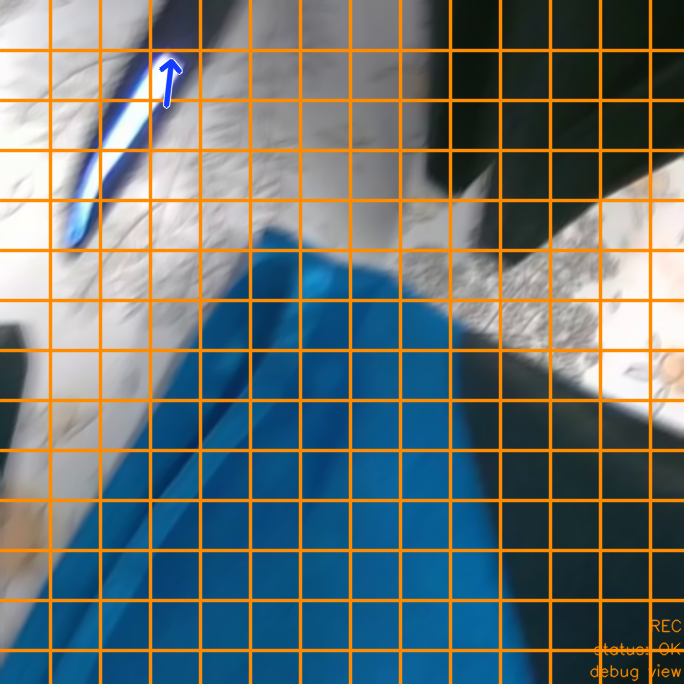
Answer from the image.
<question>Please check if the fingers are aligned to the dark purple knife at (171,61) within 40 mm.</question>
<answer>Yes.</answer>
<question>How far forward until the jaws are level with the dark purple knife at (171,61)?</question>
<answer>That'd be 93 mm.</answer>
